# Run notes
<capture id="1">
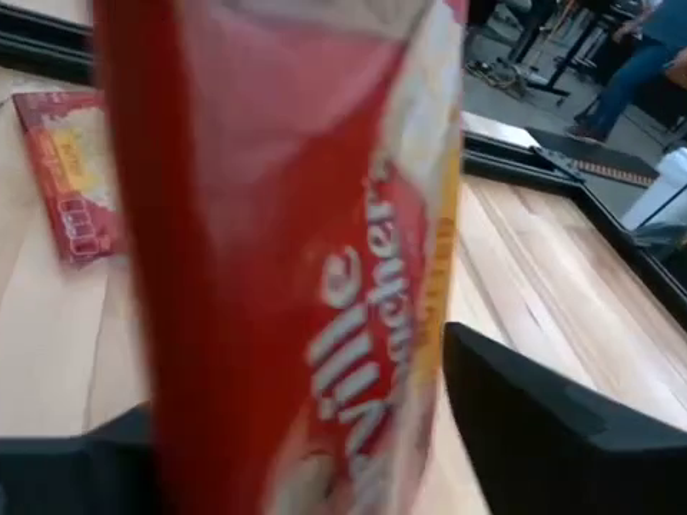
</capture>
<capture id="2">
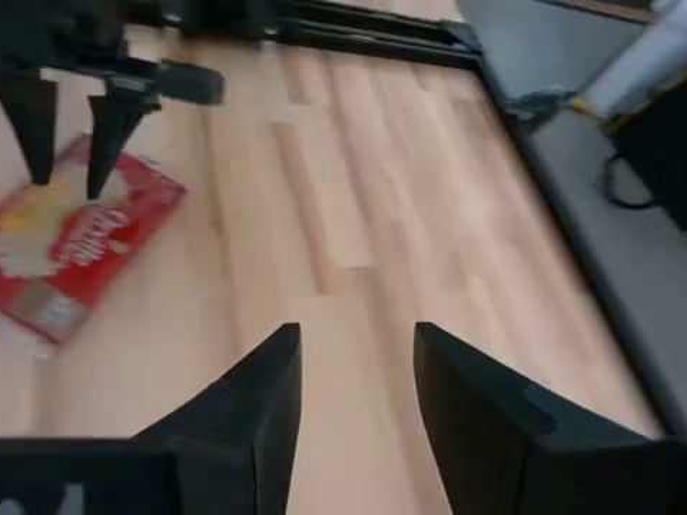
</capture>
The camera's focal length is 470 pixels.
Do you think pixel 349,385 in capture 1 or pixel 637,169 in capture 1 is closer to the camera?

pixel 349,385 in capture 1

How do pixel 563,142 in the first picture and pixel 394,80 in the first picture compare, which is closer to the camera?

pixel 394,80 in the first picture

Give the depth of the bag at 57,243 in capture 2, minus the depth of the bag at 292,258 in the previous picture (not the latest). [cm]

26.7 cm

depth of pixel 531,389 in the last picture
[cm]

7.3 cm

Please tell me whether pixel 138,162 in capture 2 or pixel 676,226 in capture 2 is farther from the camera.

pixel 676,226 in capture 2

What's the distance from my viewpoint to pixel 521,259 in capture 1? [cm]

45.0 cm

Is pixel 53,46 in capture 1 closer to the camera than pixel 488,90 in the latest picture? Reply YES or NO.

YES

